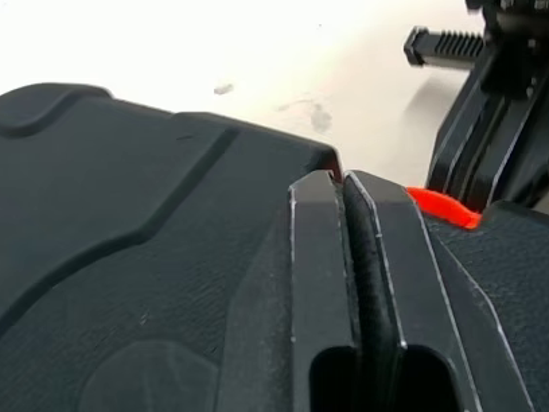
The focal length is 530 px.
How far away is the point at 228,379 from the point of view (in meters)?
0.057

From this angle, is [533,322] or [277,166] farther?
[277,166]

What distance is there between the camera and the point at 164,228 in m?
0.127

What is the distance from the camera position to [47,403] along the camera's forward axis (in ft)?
0.328

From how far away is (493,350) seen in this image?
0.189 ft

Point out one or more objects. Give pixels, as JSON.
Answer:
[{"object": "orange latch", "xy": [442, 205]}]

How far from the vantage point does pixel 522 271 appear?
107 mm

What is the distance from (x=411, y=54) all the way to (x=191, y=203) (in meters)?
0.139

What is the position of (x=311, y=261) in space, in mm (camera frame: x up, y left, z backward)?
(-7, -5, -65)

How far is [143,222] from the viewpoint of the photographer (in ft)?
0.424

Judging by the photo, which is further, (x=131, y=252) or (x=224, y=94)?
(x=224, y=94)

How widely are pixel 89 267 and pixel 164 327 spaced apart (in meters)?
0.029

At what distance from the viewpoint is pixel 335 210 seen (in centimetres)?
7.4

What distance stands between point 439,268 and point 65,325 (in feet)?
0.267

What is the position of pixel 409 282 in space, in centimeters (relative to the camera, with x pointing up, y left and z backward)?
(-0.9, -1.6, -6.2)

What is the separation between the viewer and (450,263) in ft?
0.222

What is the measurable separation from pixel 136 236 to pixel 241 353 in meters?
0.074

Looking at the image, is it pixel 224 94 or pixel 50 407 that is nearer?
pixel 50 407
